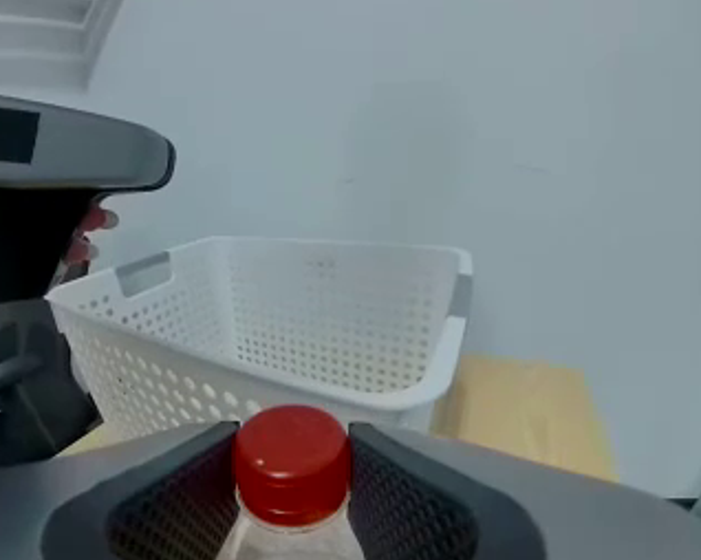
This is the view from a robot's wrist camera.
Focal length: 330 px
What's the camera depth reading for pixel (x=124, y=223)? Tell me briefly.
It's about 127.8 centimeters away.
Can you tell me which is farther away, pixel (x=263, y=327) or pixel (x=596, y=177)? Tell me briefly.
Pixel (x=596, y=177) is more distant.
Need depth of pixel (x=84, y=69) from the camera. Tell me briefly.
Roughly 108.2 centimeters.
